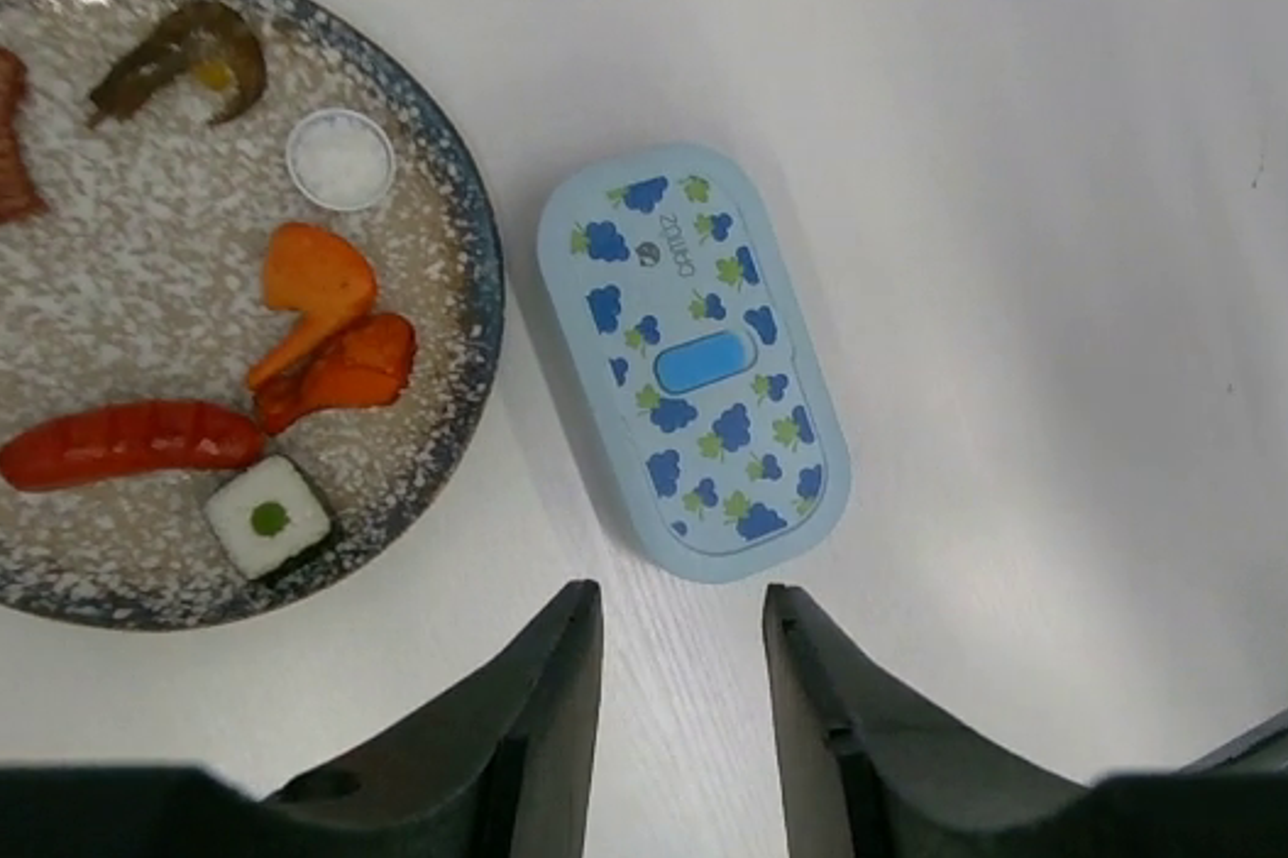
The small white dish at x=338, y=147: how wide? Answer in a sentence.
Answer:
A grasp on the small white dish at x=338, y=147 requires a jaw opening of about 4.2cm.
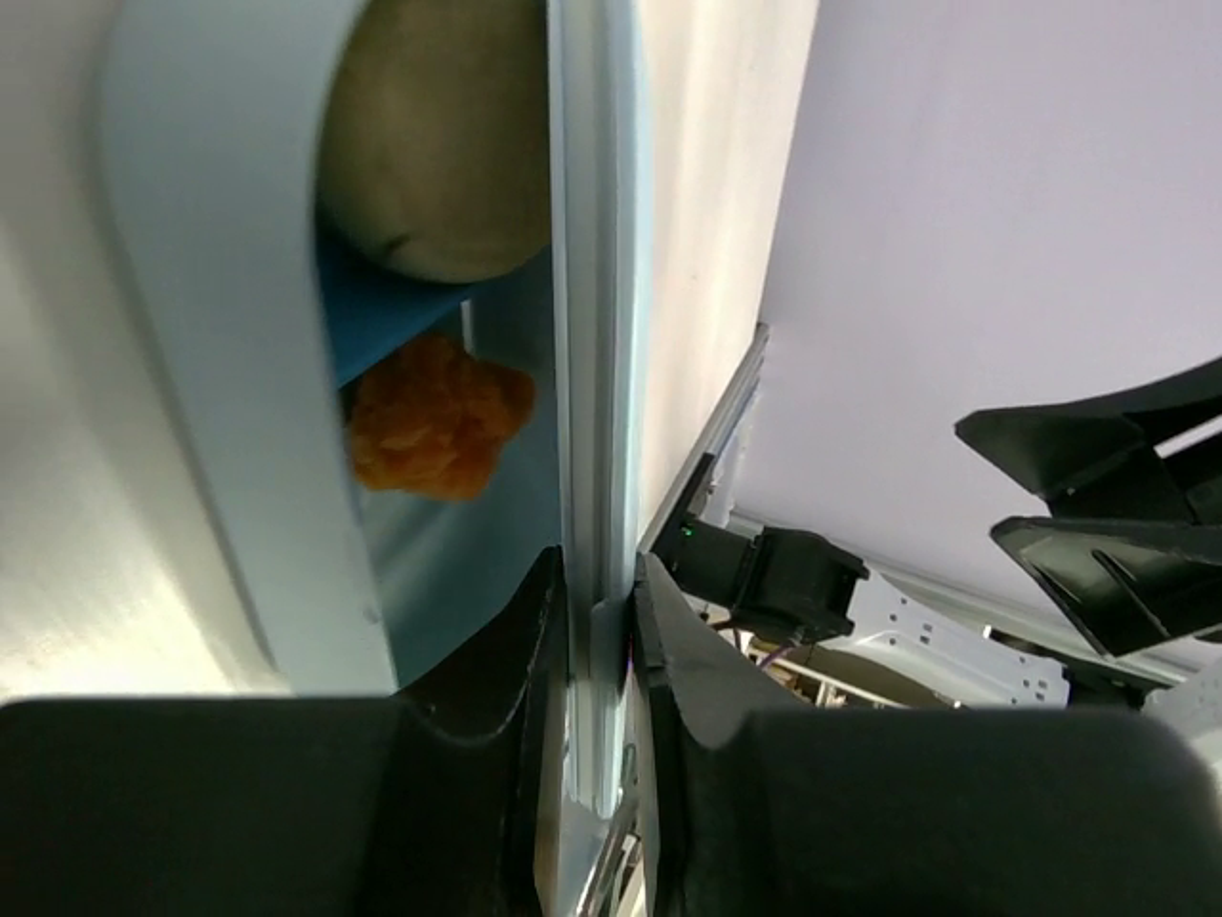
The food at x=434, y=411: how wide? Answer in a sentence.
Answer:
A grasp on the food at x=434, y=411 requires a jaw opening of about 3.6cm.
